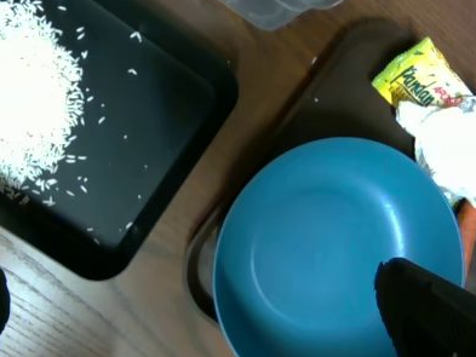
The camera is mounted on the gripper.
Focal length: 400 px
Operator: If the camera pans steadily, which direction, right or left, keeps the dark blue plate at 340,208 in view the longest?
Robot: Right.
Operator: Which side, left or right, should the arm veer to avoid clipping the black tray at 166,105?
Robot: Right.
